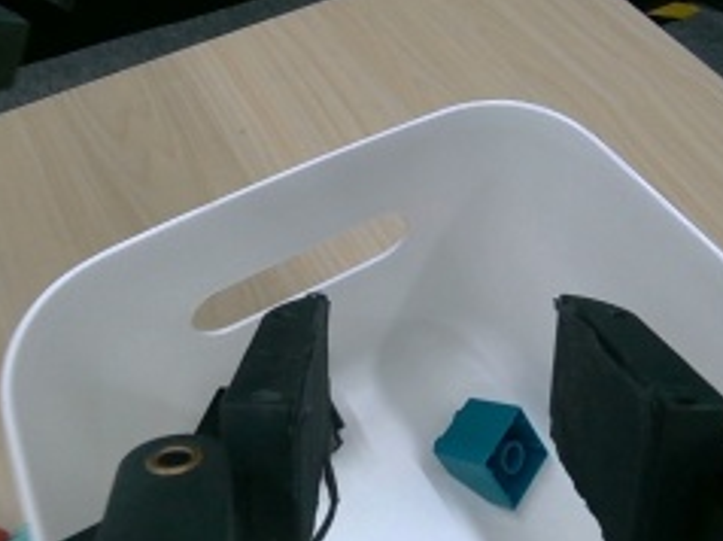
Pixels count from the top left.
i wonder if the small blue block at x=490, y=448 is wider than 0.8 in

yes

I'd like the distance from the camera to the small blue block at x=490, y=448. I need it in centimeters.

Estimated at 26.8 cm.

